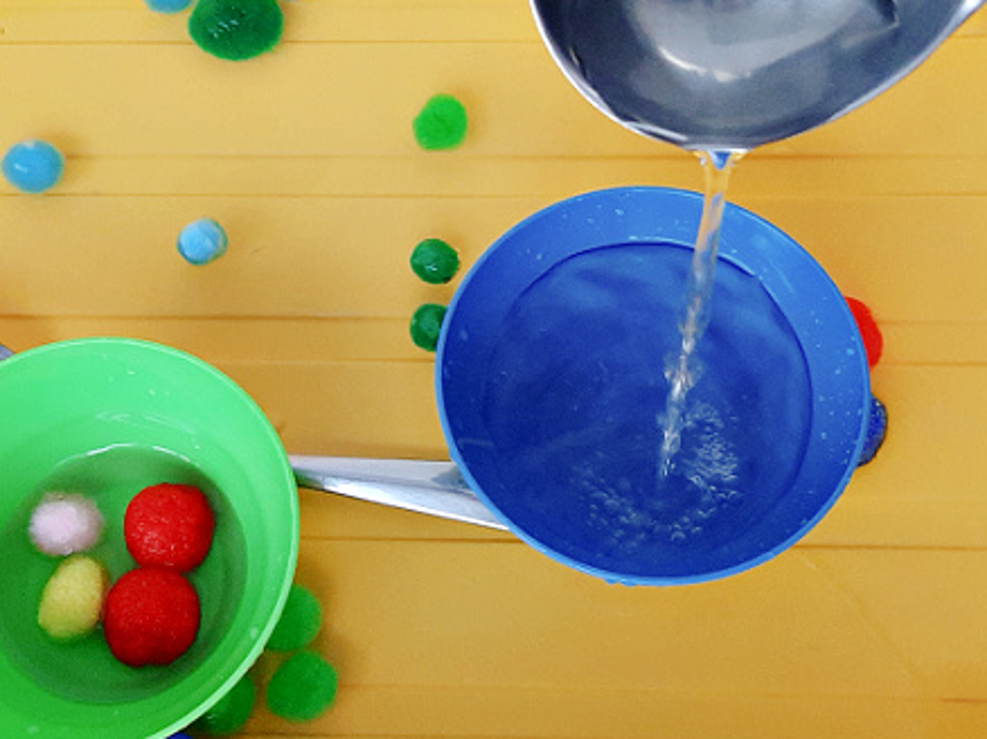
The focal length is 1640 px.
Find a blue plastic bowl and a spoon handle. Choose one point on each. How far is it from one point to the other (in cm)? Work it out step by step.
Blue plastic bowl: at (605, 390), depth ≈ 38.7 cm
Spoon handle: at (397, 485), depth ≈ 38.3 cm
Difference in the image plane ≈ 5.4 cm
Depth difference = 38.7 − 38.3 = 0.4 cm
Total distance = √(difference in the image plane² + depth difference²) = √(5.4² + 0.4²) = 5.4 cm
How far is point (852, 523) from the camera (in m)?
0.392
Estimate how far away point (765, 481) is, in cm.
37.2
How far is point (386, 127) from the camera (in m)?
0.435
